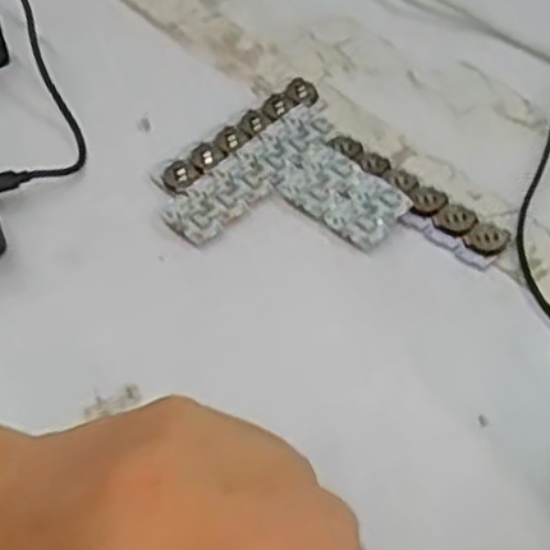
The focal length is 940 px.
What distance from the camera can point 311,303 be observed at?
429mm

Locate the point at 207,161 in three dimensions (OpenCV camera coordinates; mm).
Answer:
(-34, -58, 481)

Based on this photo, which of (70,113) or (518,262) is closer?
(518,262)

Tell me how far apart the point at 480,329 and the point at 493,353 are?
0.56 inches

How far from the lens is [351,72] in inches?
21.19

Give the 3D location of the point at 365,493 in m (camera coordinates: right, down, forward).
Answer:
(0.037, 0.089, 0.384)

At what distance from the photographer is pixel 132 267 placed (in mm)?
440

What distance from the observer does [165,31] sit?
566mm

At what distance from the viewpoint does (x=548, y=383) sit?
40.2 cm

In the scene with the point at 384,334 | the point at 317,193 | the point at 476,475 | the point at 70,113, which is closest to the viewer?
the point at 476,475

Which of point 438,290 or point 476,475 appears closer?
point 476,475

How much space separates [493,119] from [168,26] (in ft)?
0.670

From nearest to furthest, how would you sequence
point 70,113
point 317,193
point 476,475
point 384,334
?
point 476,475
point 384,334
point 317,193
point 70,113

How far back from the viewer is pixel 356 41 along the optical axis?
555 millimetres

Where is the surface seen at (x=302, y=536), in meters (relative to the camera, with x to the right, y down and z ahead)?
(0.006, 0.057, 0.206)

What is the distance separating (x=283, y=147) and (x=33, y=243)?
5.33 inches

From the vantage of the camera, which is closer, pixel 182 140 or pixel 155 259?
pixel 155 259

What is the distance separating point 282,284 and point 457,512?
0.423 feet

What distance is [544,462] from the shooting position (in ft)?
1.243

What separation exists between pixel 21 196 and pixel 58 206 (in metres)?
0.019

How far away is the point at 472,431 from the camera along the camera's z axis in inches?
15.47

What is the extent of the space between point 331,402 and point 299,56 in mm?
231

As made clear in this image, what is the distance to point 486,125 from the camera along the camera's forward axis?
0.510 m
